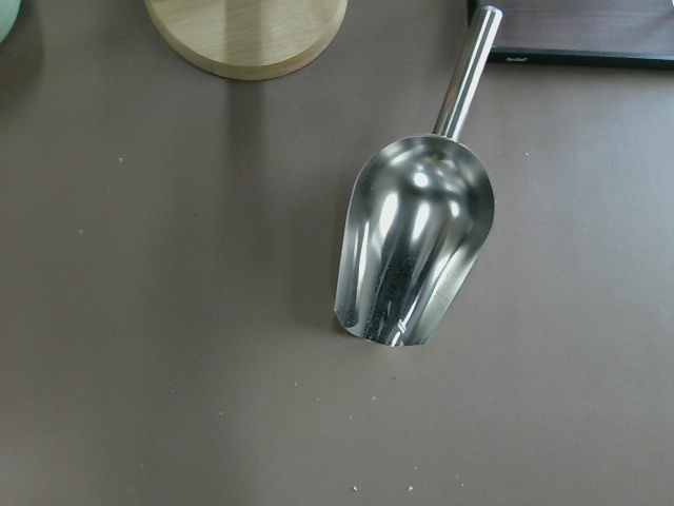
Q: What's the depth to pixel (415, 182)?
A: 32.7 cm.
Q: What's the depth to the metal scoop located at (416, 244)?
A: 33.3 cm.
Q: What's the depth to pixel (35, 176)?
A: 33.6 cm.
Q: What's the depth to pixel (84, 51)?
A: 34.8 cm.
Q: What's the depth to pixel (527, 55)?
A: 37.8 cm.
